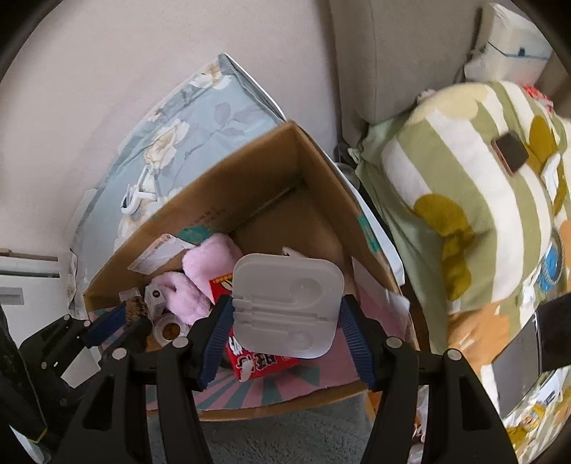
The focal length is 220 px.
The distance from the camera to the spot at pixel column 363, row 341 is 78 millimetres.
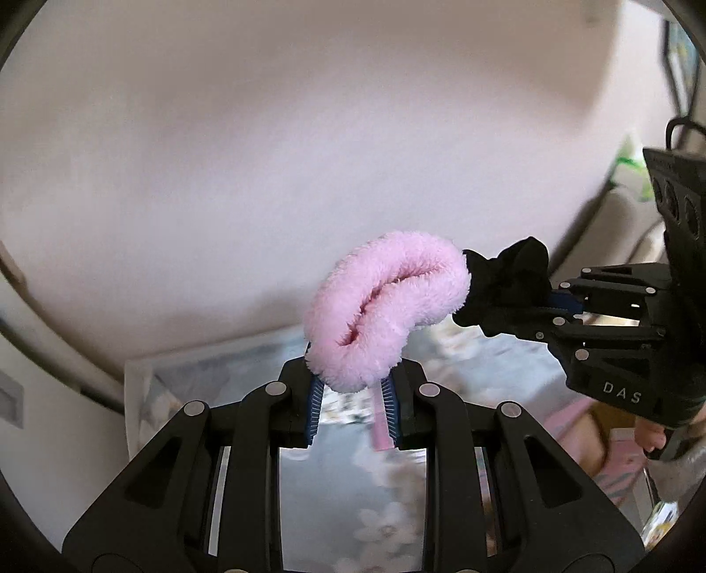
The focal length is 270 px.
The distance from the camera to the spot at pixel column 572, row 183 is 449 millimetres.
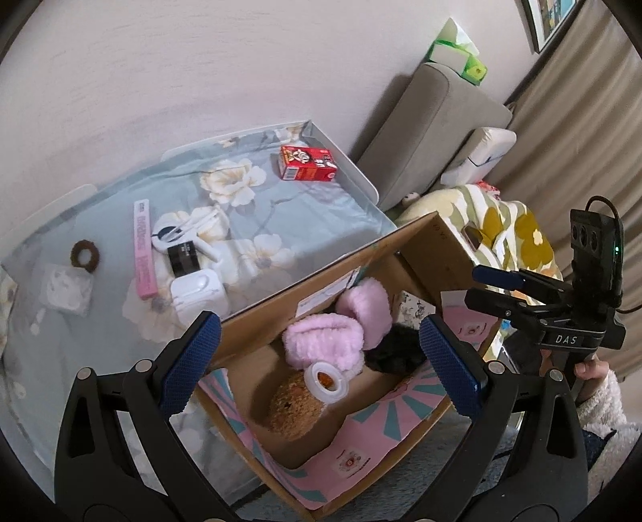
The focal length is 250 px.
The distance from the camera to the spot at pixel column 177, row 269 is 253 millimetres.
